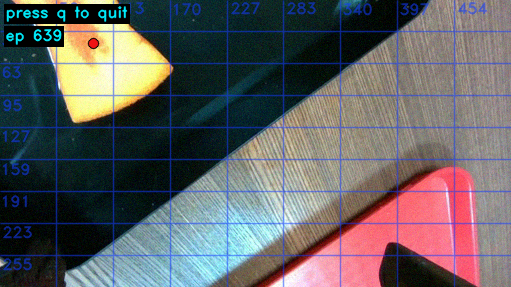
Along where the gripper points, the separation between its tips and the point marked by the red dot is 7.5 cm.
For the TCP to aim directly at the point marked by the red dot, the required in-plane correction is 5.6 cm left and 5.2 cm up.
